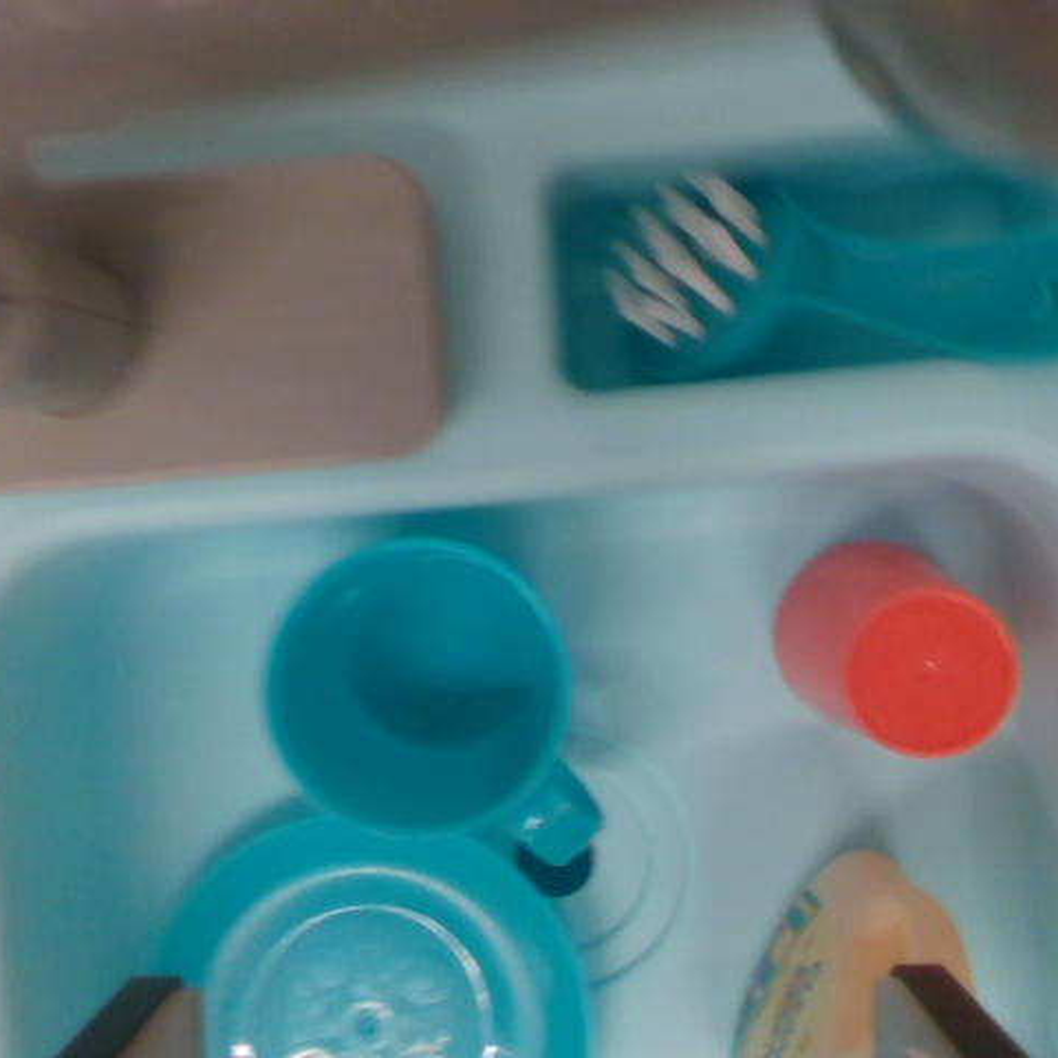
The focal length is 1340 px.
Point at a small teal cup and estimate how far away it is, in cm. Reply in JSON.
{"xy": [419, 666], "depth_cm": 29.4}
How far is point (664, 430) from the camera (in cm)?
23.1
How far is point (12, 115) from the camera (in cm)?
21.6
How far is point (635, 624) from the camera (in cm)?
29.5
